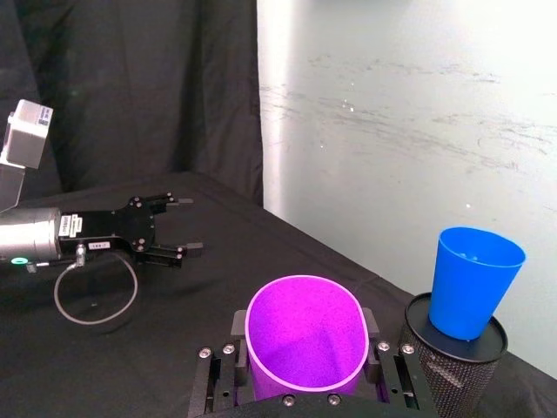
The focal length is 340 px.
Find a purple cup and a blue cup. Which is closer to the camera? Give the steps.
Purple cup: pixel (306, 330), depth ≈ 17.0 cm
Blue cup: pixel (484, 254), depth ≈ 29.6 cm
Comparison: 17.0 < 29.6
Closer to the camera: purple cup
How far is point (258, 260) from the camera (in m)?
0.550
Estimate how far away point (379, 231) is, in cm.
86.1
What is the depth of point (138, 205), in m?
0.419
